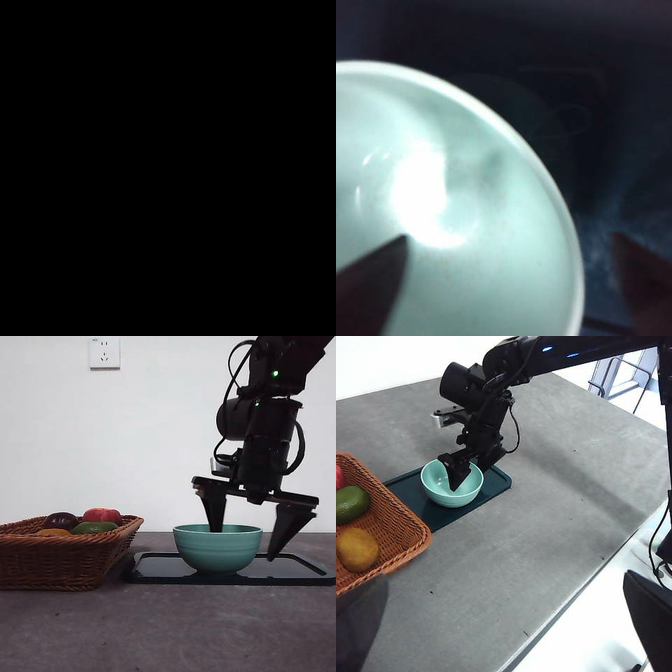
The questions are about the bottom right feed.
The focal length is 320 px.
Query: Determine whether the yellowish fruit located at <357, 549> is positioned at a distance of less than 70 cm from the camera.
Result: Yes.
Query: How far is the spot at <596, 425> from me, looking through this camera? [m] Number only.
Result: 0.993
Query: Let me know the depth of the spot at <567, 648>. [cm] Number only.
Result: 47.3
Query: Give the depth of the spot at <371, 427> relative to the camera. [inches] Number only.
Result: 31.6
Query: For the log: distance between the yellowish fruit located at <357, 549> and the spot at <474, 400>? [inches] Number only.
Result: 11.6
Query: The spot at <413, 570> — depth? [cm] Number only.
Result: 52.8
